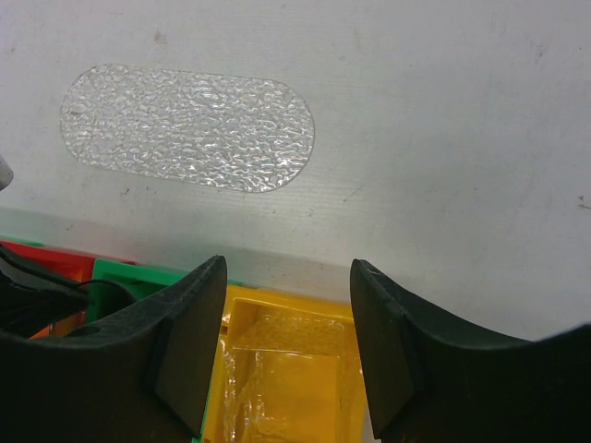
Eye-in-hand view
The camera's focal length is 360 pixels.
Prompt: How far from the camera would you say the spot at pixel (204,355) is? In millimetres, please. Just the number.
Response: 112

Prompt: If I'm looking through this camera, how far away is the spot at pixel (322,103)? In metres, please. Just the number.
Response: 0.361

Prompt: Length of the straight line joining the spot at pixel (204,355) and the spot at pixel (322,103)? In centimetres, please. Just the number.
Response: 30.0

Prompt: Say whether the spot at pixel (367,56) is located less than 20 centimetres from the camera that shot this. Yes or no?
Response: no

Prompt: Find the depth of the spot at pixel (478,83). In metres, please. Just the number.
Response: 0.336

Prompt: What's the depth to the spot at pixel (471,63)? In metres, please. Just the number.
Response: 0.338

